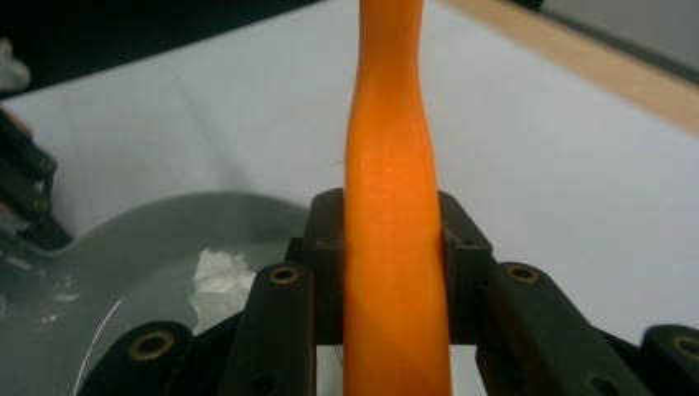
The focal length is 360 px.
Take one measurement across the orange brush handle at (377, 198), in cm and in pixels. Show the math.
True size: about 2.3 cm
Opposite edges: (344, 199), (437, 197)
Apparent size = sqrt((437 - 344)^2 + (199 - 197)^2) = 93 px
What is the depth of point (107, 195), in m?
0.252
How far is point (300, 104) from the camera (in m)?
0.307
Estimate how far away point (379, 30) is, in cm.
9.3
